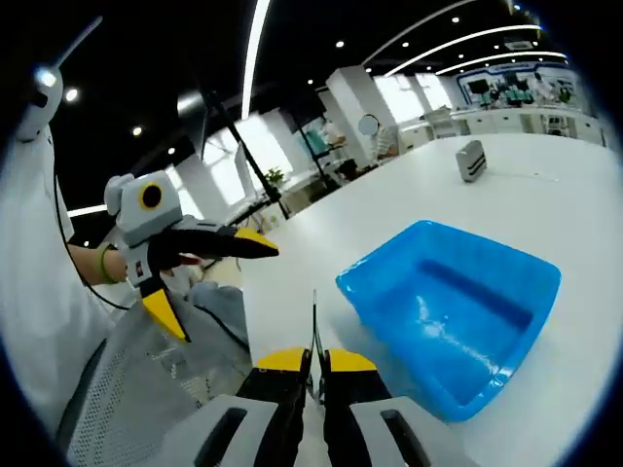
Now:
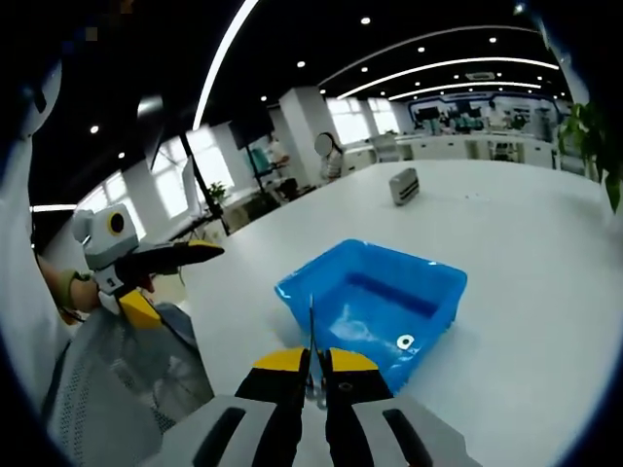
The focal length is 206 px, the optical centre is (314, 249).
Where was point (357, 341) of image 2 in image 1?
[432, 345]
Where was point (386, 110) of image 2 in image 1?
[436, 85]
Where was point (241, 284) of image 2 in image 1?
[301, 271]
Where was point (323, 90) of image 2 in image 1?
[369, 69]
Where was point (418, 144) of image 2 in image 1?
[473, 119]
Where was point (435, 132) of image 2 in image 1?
[488, 107]
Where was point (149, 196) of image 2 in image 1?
[205, 185]
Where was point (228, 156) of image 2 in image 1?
[282, 141]
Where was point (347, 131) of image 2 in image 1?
[400, 109]
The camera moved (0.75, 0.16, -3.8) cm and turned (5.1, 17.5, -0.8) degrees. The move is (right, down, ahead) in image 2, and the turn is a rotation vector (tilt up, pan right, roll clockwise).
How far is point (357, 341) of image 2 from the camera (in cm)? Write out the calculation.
In image 1: (432, 345)
Lens distortion: too large to triangulate
Estimated depth ≈ 18.6 cm
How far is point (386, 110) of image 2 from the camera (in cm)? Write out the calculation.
In image 1: (436, 85)
Lens distortion: too large to triangulate
Estimated depth ≈ 539.6 cm
